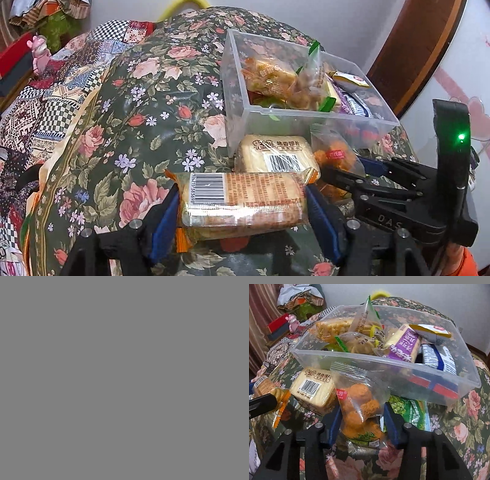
Is it the pale square barcoded cracker pack located at <313, 390> or the spot at <382, 469> that's closer to the camera? Reply in plain English. -> Between the pale square barcoded cracker pack located at <313, 390> and the spot at <382, 469>, the one closer to the camera is the spot at <382, 469>.
Camera-wise, the spot at <383, 308> or the bin located at <399, 370>, which is closer? Reply in plain English. -> Looking at the spot at <383, 308> and the bin located at <399, 370>, what sits nearer the lens is the bin located at <399, 370>.
Which lies at a shorter distance from the camera: the spot at <336, 333> or the spot at <423, 368>? Reply in plain English. -> Of the two, the spot at <336, 333> and the spot at <423, 368>, the one nearest the camera is the spot at <423, 368>.
Estimate how far from the lens the spot at <304, 443> is. Reply in plain English. -> The distance between the lens and the spot at <304, 443> is 2.3 inches.
Distance of the bin located at <399, 370> relative to the spot at <304, 443>? Reply in plain English. -> The straight-line distance between the spot at <304, 443> and the bin located at <399, 370> is 4.0 inches.
Camera-to-spot at <376, 313> range? Reply in plain English. -> The spot at <376, 313> appears at a camera distance of 5.1 inches.
